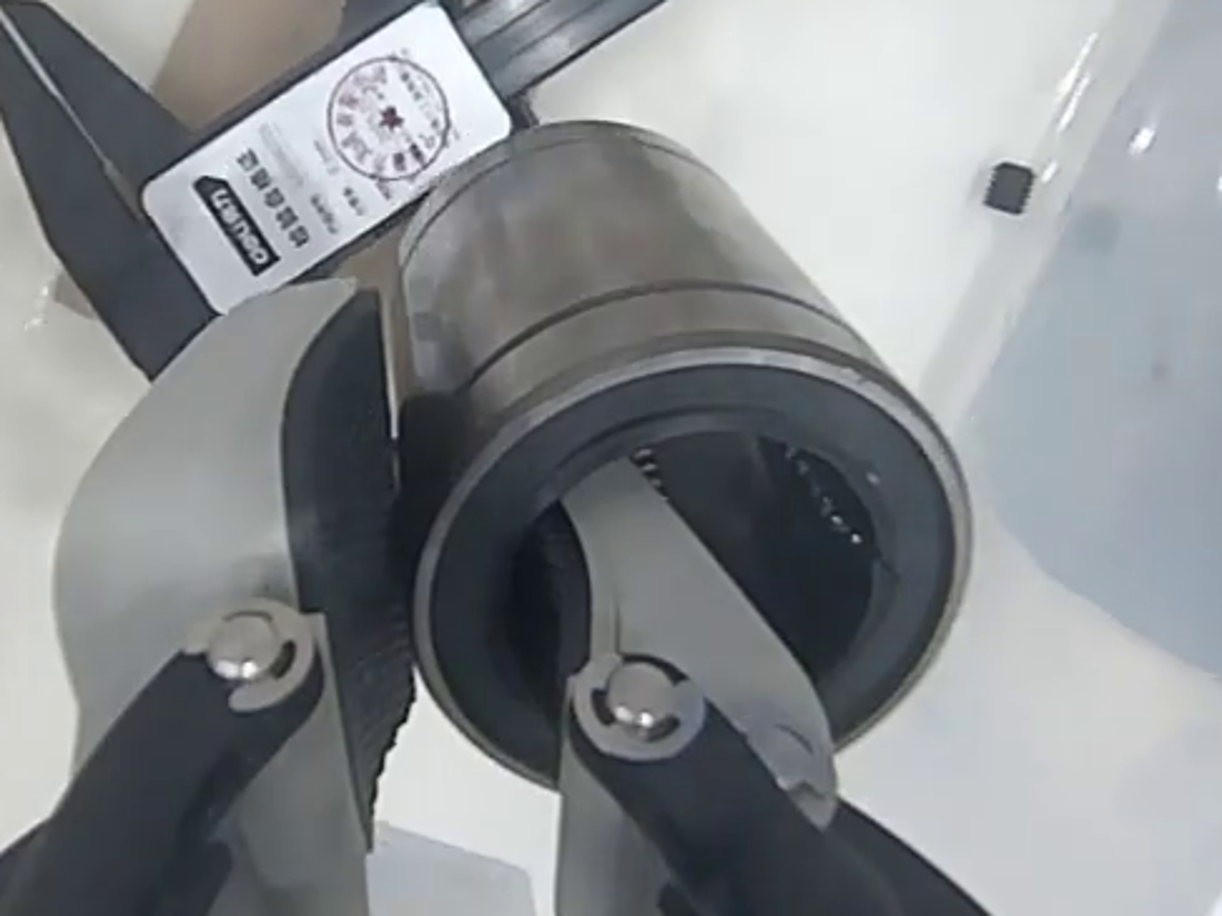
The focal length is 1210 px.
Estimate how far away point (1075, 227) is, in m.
0.210
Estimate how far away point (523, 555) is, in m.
0.122
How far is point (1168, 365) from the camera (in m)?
0.173
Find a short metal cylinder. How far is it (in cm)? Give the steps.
Location: (585, 304)
Endpoints: (405, 467), (921, 409)
Apparent size = sqrt((921 - 405)^2 + (467 - 409)^2) = 519 px
Physical size ≈ 5.1 cm
Distance = focal length * physical size / apparent size = 1210 * 5.1 / 519 = 11.9 cm
